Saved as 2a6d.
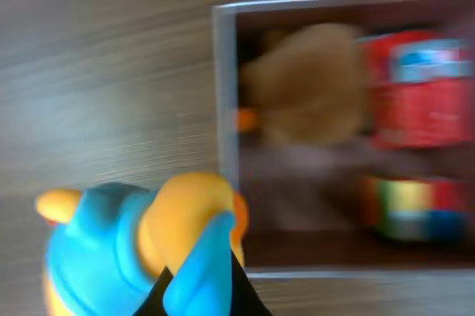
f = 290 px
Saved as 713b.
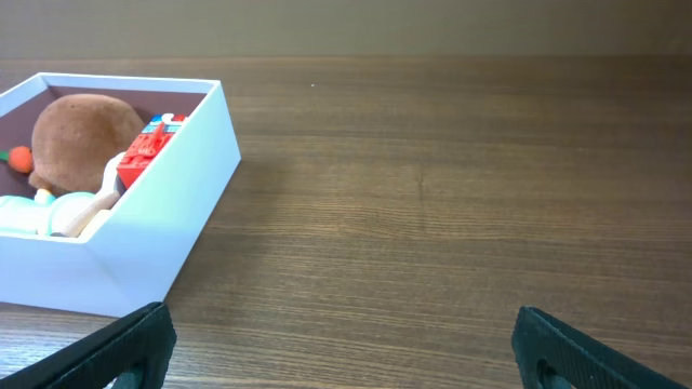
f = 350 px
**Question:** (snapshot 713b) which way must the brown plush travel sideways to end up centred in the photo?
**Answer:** right

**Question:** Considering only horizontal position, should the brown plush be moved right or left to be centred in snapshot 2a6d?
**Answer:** left

